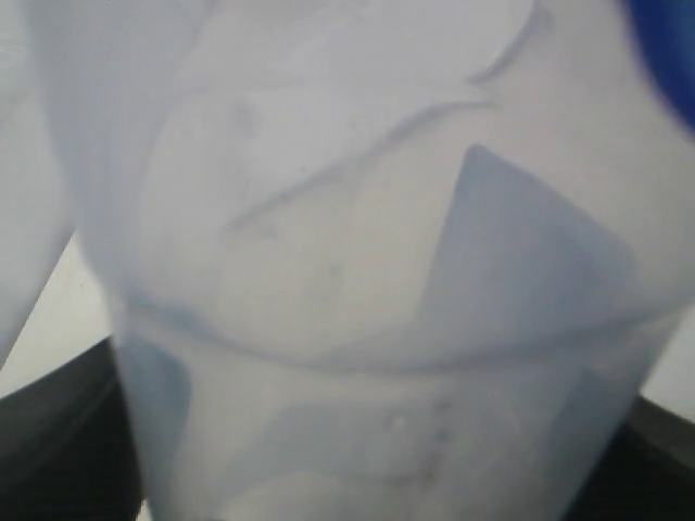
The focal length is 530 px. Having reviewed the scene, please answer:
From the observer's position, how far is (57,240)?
0.533m

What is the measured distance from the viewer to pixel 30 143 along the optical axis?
21.30 inches

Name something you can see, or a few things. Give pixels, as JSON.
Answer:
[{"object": "clear container", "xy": [358, 327]}]

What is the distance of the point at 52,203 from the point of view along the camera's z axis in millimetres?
541
